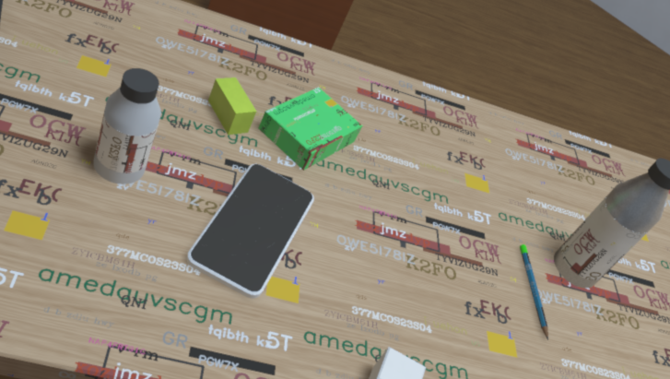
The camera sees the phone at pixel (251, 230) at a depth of 27.6 inches.
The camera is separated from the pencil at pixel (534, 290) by 31.1 inches.
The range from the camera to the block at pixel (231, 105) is 30.4 inches.
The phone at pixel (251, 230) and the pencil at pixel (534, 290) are 12.0 inches apart.
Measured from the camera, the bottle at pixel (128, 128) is 25.4 inches away.
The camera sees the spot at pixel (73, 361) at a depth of 22.2 inches.
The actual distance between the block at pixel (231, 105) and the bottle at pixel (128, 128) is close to 5.9 inches.
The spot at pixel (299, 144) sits 30.8 inches from the camera.
